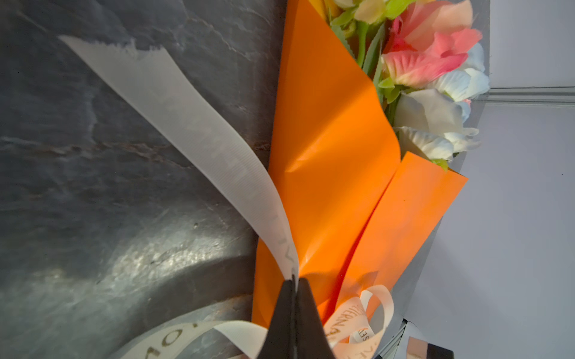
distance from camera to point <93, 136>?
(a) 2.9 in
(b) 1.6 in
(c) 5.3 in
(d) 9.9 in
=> a
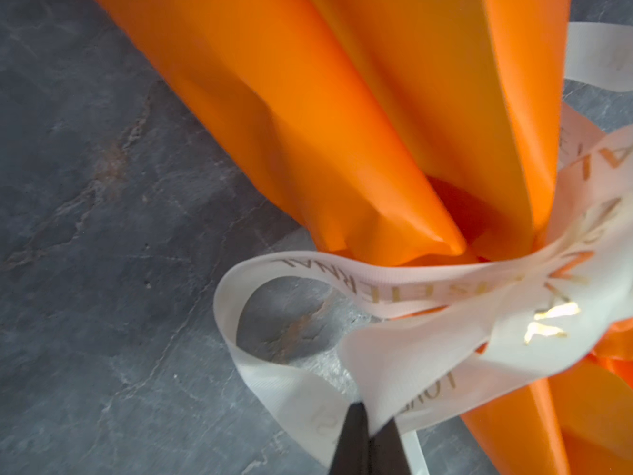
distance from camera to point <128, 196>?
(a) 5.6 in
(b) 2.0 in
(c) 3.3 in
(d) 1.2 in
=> a
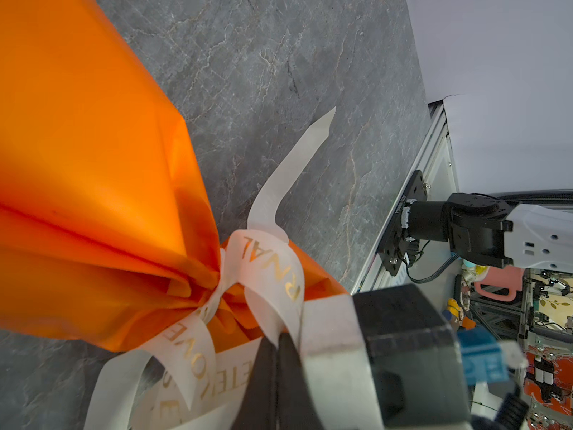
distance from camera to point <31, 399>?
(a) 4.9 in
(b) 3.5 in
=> a
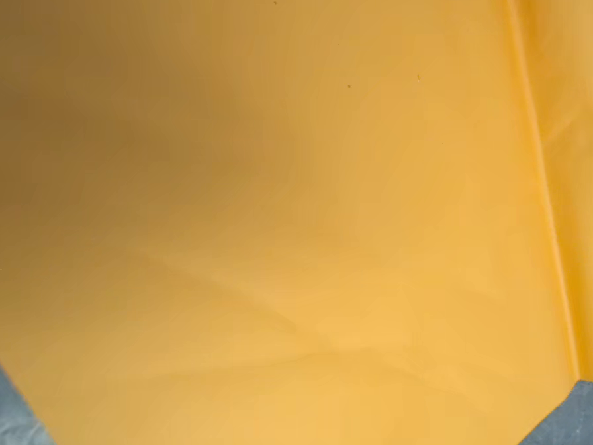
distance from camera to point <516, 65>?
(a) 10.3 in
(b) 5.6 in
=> a
